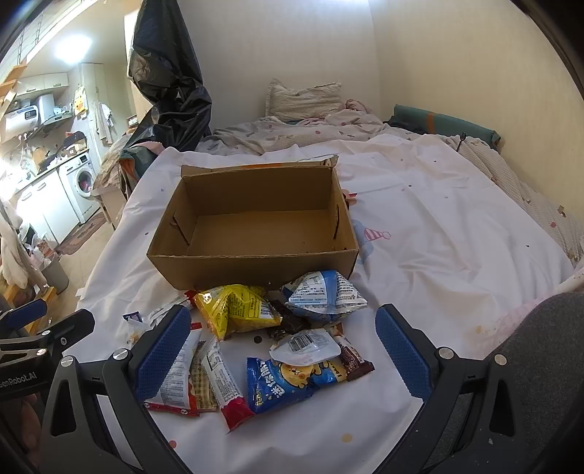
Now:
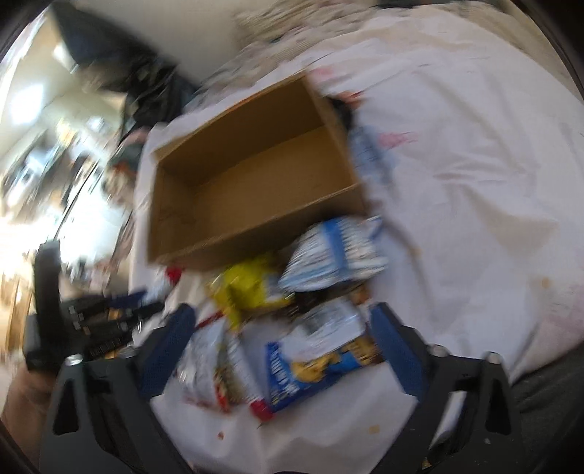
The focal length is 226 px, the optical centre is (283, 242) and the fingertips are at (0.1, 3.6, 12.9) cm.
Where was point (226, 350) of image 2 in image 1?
[204, 356]
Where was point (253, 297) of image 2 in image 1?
[247, 311]
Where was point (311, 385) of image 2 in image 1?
[295, 391]
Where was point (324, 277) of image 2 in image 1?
[317, 306]
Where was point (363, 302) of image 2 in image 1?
[341, 335]
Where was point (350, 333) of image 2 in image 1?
[332, 352]
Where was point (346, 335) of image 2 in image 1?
[329, 353]
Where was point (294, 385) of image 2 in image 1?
[280, 388]
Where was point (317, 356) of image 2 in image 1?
[306, 365]
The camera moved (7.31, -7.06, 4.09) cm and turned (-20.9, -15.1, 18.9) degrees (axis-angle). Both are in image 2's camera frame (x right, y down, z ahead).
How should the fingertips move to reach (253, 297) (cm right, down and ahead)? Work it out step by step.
In image 1: (247, 311)
Lens distortion: small
Corrected for the turn = (247, 311) rotated by (20.9, 15.1, -18.9) degrees = (317, 225)
Disparity in y = 225 - 297 = -72 px
Pixels from centre = 225 - 242 = -17 px
Depth = (focal length * move down - pixels from centre * move ahead) / disparity = (226 * (-7.06) - (-17) * 4.09) / (-72) = (-1595.56 - (-69.53)) / (-72) = -1526.03 / (-72) = 21.2 cm
Right of the camera ≈ -2.9 cm
Down from the camera ≈ 5.3 cm
From the fingertips = (right, down, depth) - fingertips = (-2.9, 5.3, 21.2) - (0.1, 3.6, 12.9) = (-3.0, 1.7, 8.3) cm
Between the fingers? no
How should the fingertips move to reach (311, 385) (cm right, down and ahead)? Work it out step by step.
In image 1: (295, 391)
Lens distortion: significant, but it mostly cancels in the depth
Corrected for the turn = (295, 391) rotated by (20.9, 15.1, -18.9) degrees = (382, 279)
Disparity in y = 279 - 385 = -106 px
Pixels from centre = 279 - 242 = 37 px
Depth = (focal length * move down - pixels from centre * move ahead) / disparity = (226 * (-7.06) - 37 * 4.09) / (-106) = (-1595.56 - 151.33) / (-106) = -1746.89 / (-106) = 16.5 cm
Right of the camera ≈ 2.4 cm
Down from the camera ≈ 12.3 cm
From the fingertips = (right, down, depth) - fingertips = (2.4, 12.3, 16.5) - (0.1, 3.6, 12.9) = (2.3, 8.7, 3.6) cm
Between the fingers? no
